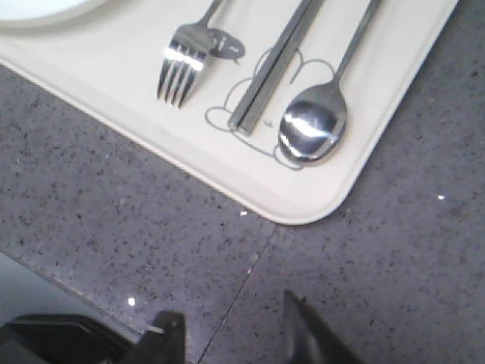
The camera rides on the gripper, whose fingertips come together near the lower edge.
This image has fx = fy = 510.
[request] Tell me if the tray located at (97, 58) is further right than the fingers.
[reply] Nope
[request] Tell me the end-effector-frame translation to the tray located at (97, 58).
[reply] Left by 85 mm, up by 45 mm and forward by 232 mm
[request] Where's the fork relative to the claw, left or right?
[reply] Left
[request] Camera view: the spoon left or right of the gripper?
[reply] Right
